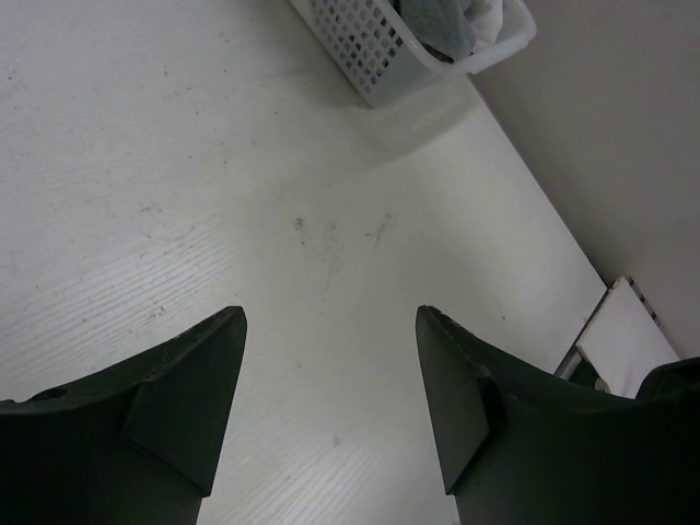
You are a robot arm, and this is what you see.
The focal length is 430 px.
pointing line of jaws within 30 mm of the basket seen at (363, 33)
True or false?
Answer:
False.
How far to go forward till I'm level with the basket?
Answer:
326 mm.
